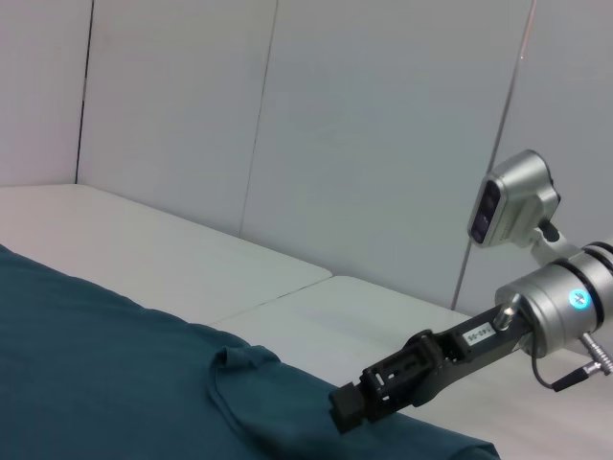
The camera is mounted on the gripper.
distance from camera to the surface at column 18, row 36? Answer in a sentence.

The camera is 984 mm from the surface at column 18, row 36.

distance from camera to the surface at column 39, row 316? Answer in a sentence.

The camera is 568 mm from the surface at column 39, row 316.

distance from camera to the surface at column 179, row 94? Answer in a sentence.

The camera is 1033 mm from the surface at column 179, row 94.

